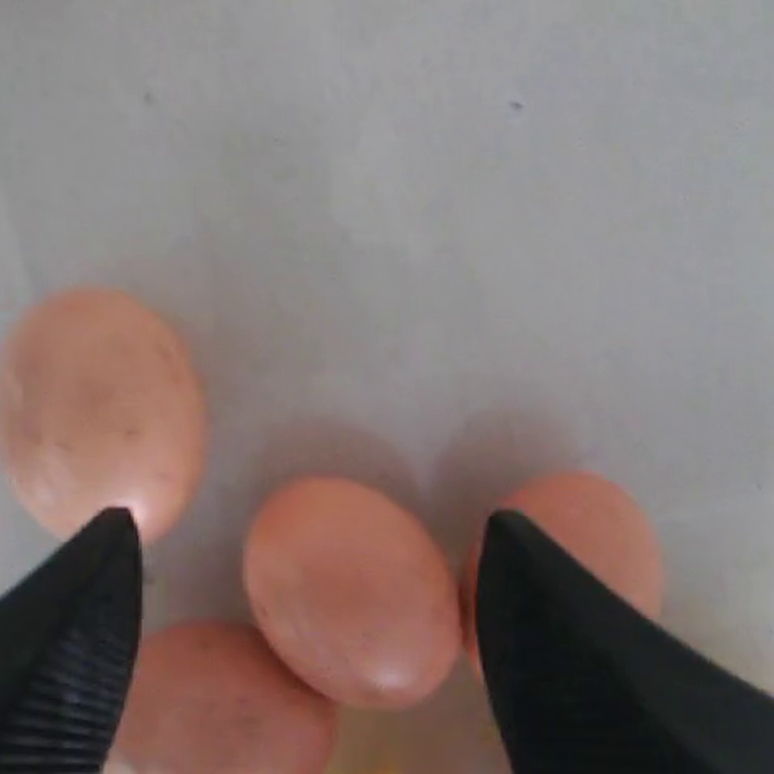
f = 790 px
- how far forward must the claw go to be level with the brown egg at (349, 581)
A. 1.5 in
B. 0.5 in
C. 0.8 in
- A
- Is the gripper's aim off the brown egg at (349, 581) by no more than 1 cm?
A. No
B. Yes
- A
